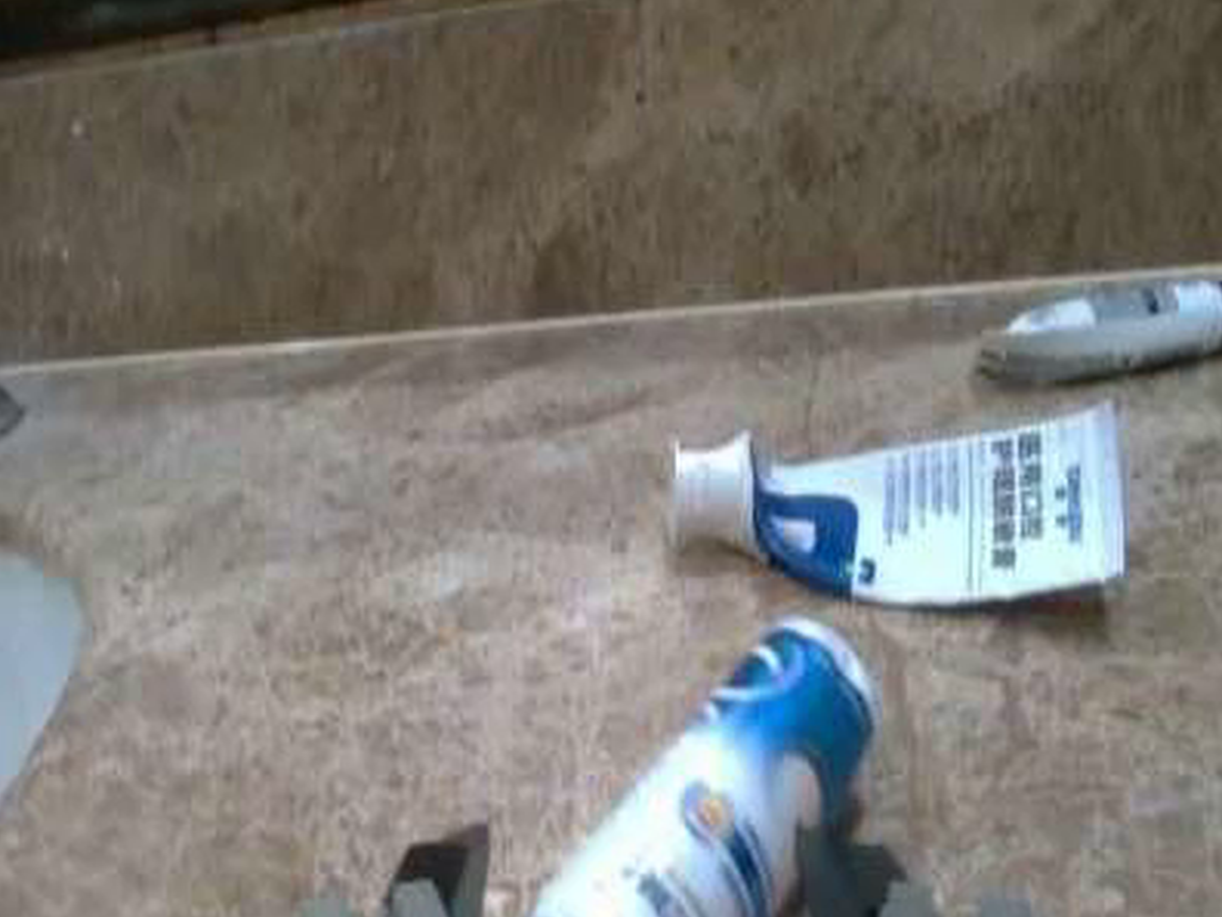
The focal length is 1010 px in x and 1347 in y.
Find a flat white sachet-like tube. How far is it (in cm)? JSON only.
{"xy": [911, 514], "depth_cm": 34.1}
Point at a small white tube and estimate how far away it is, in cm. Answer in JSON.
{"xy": [1121, 334], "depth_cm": 39.9}
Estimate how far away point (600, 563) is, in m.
0.368
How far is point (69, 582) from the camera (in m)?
0.424
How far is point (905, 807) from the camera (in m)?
0.267
